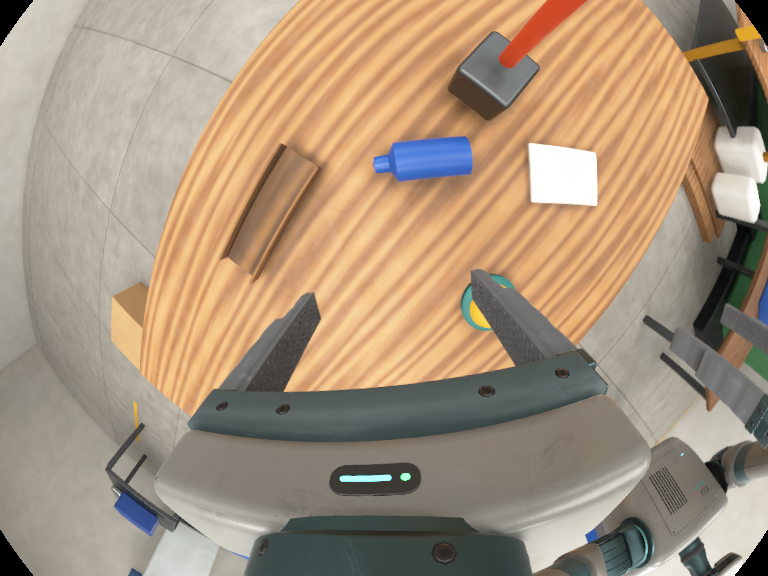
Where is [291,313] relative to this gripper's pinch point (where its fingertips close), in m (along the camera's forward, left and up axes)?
(-0.036, 0.068, -0.011)

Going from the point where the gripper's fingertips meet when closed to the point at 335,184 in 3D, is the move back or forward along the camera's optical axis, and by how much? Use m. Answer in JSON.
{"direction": "forward", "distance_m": 0.272}

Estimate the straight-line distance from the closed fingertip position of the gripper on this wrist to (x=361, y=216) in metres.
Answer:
0.326

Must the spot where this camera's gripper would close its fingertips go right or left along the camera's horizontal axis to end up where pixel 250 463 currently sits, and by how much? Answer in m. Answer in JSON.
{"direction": "left", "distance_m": 0.040}

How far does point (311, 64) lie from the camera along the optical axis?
395 millimetres

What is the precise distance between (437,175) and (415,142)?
0.218ft

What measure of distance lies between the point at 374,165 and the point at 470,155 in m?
0.159

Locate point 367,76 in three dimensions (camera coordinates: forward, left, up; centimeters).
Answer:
(40.5, 3.1, 39.6)

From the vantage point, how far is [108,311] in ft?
5.099

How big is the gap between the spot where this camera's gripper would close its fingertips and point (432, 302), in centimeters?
35.6

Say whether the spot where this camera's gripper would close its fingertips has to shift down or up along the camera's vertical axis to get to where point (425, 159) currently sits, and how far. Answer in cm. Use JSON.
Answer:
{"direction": "up", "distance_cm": 20.9}

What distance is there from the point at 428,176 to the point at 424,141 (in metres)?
0.060

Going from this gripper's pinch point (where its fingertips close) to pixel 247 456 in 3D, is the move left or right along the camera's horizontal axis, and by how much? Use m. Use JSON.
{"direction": "left", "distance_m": 0.041}

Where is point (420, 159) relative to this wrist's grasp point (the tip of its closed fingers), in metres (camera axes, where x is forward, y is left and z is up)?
(0.189, -0.050, 0.209)

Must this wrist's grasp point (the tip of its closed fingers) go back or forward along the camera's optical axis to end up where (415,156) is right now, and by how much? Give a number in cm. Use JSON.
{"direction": "forward", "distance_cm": 18.8}

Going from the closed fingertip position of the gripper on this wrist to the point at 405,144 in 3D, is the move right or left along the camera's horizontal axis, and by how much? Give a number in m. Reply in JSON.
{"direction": "right", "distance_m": 0.028}

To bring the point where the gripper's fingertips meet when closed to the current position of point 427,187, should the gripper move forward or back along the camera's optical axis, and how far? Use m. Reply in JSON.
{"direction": "forward", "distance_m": 0.267}

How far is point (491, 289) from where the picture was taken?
15.8 cm

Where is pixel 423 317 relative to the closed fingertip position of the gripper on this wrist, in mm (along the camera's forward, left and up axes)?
(356, -75, -56)

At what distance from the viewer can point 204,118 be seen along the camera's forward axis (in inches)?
42.50
